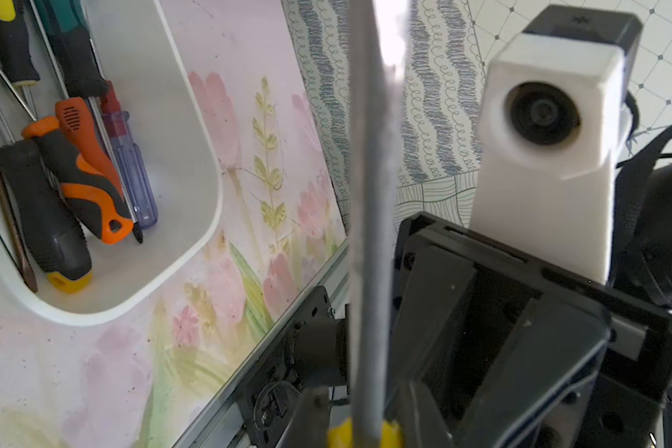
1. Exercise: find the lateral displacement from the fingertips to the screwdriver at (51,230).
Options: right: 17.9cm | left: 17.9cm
left: 17.9cm
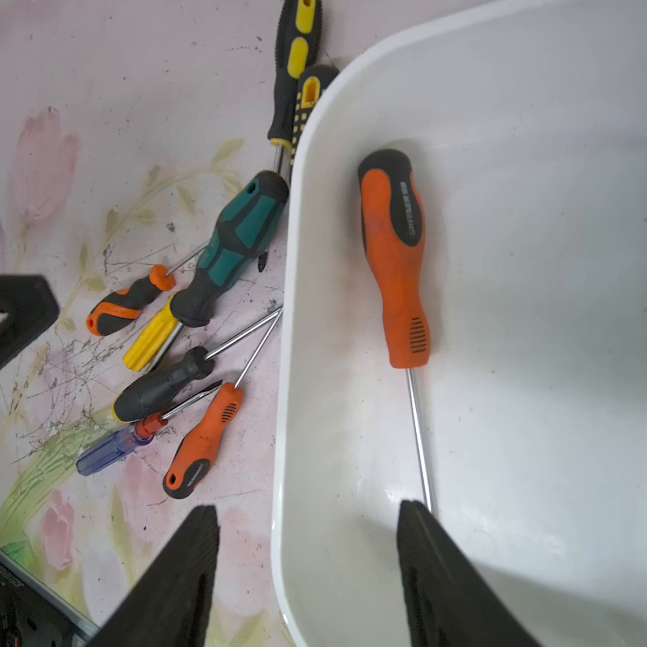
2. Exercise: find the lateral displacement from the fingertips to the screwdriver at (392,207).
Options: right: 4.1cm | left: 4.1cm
right: 4.1cm
